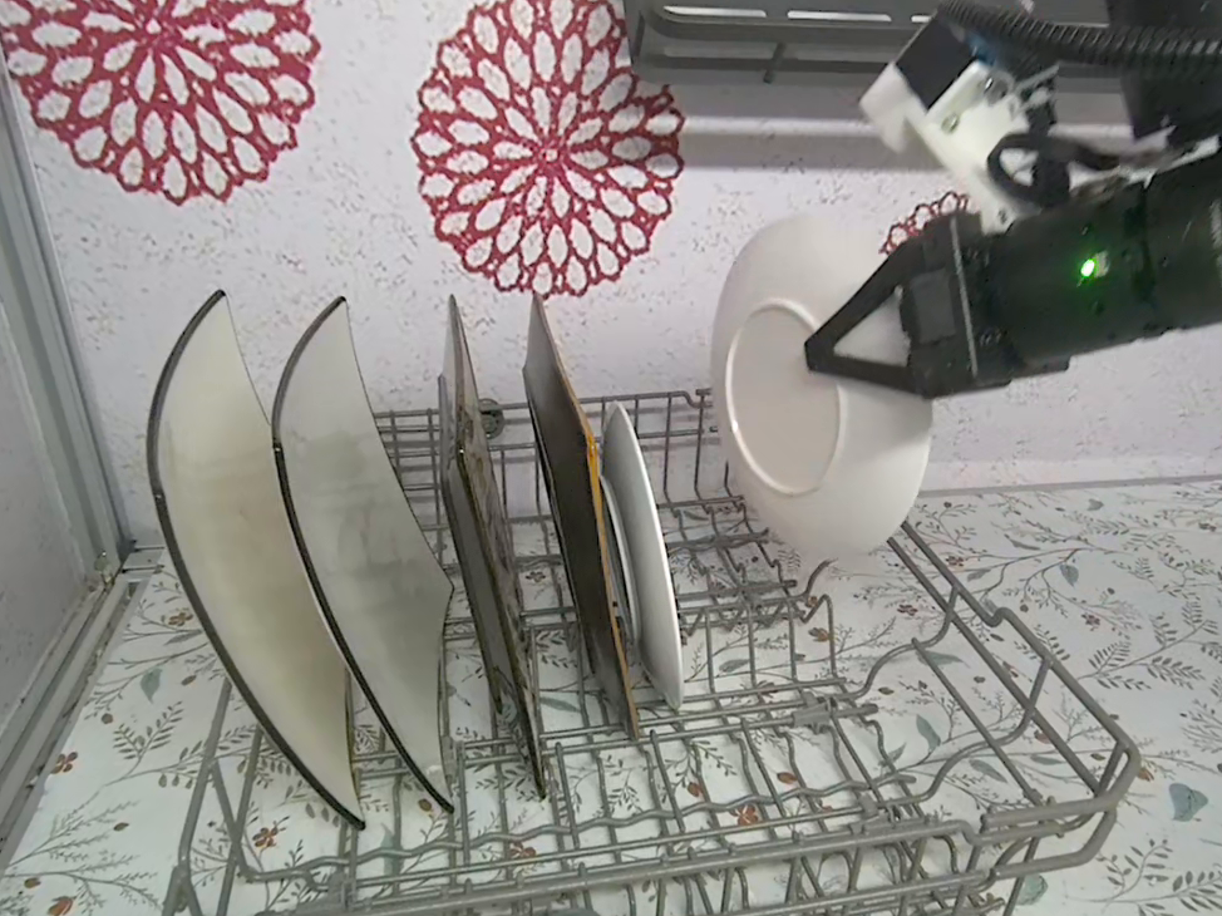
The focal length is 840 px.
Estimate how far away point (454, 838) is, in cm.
46.0
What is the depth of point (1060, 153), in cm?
34.6
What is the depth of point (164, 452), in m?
0.359
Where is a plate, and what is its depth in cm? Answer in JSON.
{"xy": [823, 439], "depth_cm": 44.3}
